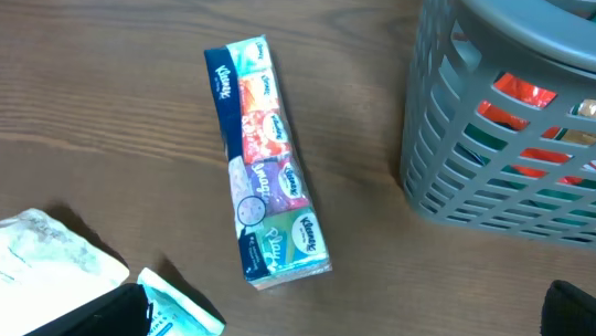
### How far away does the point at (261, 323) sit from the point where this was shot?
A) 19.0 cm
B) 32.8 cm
B

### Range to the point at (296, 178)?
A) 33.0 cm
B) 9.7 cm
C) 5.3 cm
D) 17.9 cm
A

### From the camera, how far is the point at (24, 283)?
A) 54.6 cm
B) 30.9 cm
B

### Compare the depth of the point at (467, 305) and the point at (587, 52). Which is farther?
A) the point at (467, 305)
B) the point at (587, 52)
A

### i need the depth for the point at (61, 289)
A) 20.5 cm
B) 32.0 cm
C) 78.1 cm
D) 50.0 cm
B

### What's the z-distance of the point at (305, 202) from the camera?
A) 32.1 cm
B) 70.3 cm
A

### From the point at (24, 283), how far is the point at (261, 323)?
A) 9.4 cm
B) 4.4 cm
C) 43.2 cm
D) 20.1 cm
D

